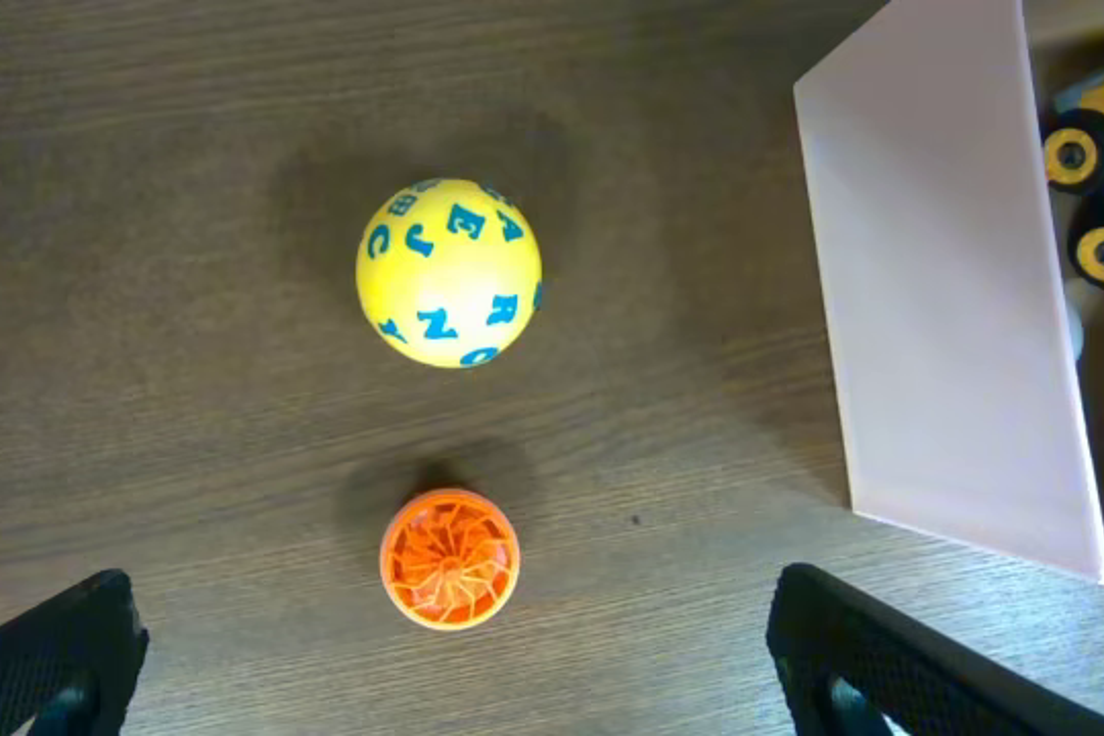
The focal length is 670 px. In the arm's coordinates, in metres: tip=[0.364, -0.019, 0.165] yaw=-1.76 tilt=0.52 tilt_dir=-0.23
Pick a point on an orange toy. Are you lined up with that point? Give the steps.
Orange toy: at (448, 555)
Spot straight below the gripper: (450, 486)
Error right in the image ~ -0.001 m
Error up in the image ~ -0.024 m
Image right, in the arm's axes = (cos(yaw), sin(yaw)) = (cos(-1.76), sin(-1.76)) = (-0.188, -0.982)
Image up, in the arm's axes = (-sin(yaw), cos(yaw)) = (0.982, -0.188)
Move = error right * image right + error up * image up = -0.001 * (-0.188, -0.982) + (-0.024) * (0.982, -0.188) = (-0.023, 0.005) m
Goal = tip + move = (0.364, -0.019) + (-0.023, 0.005) = (0.341, -0.014) m
Length of the move = sqrt((-0.023)**2 + 0.005**2) = 0.024 m
Lined up (within 0.02 m)? 0.024 >= 0.02, so no
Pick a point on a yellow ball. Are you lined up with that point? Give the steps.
Yellow ball: at (448, 262)
Spot straight below the gripper: (450, 486)
Error right in the image ~ -0.002 m
Error up in the image ~ 0.075 m
Image right, in the arm's axes = (cos(yaw), sin(yaw)) = (cos(-1.76), sin(-1.76)) = (-0.188, -0.982)
Image up, in the arm's axes = (-sin(yaw), cos(yaw)) = (0.982, -0.188)
Move = error right * image right + error up * image up = -0.002 * (-0.188, -0.982) + 0.075 * (0.982, -0.188) = (0.074, -0.012) m
Goal = tip + move = (0.364, -0.019) + (0.074, -0.012) = (0.438, -0.031) m
Length of the move = sqrt(0.074**2 + (-0.012)**2) = 0.075 m
Lined up (within 0.02 m)? 0.075 >= 0.02, so no
